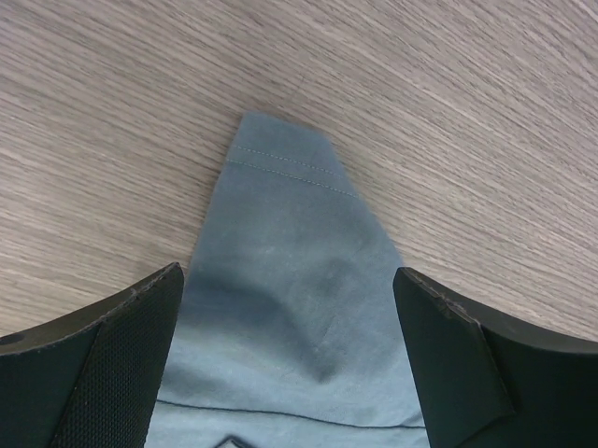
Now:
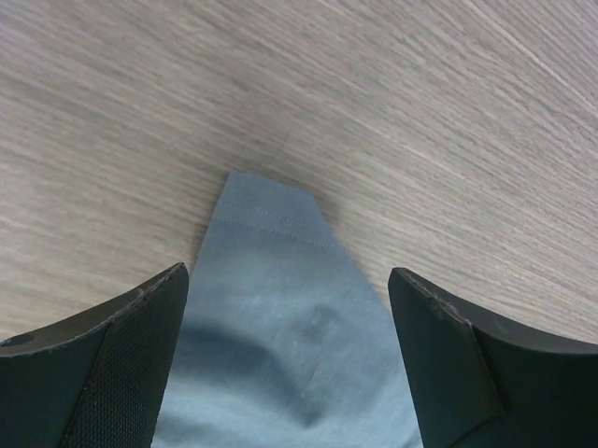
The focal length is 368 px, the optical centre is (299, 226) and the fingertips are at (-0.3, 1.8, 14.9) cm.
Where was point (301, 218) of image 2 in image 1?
[318, 163]
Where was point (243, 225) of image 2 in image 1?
[257, 168]
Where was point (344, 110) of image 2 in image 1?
[364, 50]
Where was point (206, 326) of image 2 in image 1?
[218, 276]
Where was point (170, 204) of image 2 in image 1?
[183, 147]
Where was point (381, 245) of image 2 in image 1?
[401, 198]
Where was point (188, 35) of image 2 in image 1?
out of view
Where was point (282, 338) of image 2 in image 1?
[296, 291]
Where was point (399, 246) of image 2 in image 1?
[420, 201]
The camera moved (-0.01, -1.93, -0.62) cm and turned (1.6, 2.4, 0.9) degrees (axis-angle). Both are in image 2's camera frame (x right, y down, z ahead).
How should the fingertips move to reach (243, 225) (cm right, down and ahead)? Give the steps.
Same point in image 1: (257, 168)
Lens distortion: small
Corrected for the turn = (257, 168) rotated by (-1.6, -2.4, -0.9) degrees = (241, 179)
Parallax in y = 179 - 225 = -46 px
Pixels from centre = 179 - 226 = -47 px
Depth = (focal length * move down - pixels from centre * move ahead) / parallax = (368 * (-1.93) - (-47) * (-0.62)) / (-46) = (-710.24 - 29.14) / (-46) = -739.38 / (-46) = 16.1 cm
Right of the camera = (x - centre x) * depth / focal length = (243 - 299) * 16.1 / 368 = -2.5 cm
Down from the camera = (y - centre y) * depth / focal length = (225 - 226) * 16.1 / 368 = 0.0 cm
From the fingertips = (right, down, depth) - fingertips = (-2.5, 0.0, 16.1) - (-0.3, 1.8, 14.9) = (-2.2, -1.8, 1.2) cm
Is that point where the fingertips would close? no
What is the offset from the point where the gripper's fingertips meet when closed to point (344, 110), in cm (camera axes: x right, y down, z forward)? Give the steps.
Same point in image 1: (364, 50)
Lens distortion: small
Corrected for the turn = (364, 50) rotated by (-1.6, -2.4, -0.9) degrees = (345, 63)
Parallax in y = 63 - 110 = -47 px
Pixels from centre = 63 - 226 = -163 px
Depth = (focal length * move down - pixels from centre * move ahead) / parallax = (368 * (-1.93) - (-163) * (-0.62)) / (-47) = (-710.24 - 101.06) / (-47) = -811.3 / (-47) = 17.3 cm
Right of the camera = (x - centre x) * depth / focal length = (344 - 299) * 17.3 / 368 = 2.1 cm
Down from the camera = (y - centre y) * depth / focal length = (110 - 226) * 17.3 / 368 = -5.5 cm
From the fingertips = (right, down, depth) - fingertips = (2.1, -5.5, 17.3) - (-0.3, 1.8, 14.9) = (2.4, -7.3, 2.4) cm
Is that point where the fingertips would close? no
